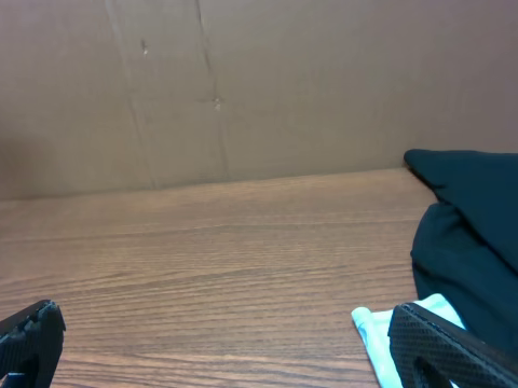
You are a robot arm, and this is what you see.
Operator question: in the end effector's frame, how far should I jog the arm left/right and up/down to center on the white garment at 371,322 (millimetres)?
It's 126 millimetres right and 157 millimetres down.

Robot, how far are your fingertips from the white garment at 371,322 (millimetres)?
256 millimetres in a straight line.

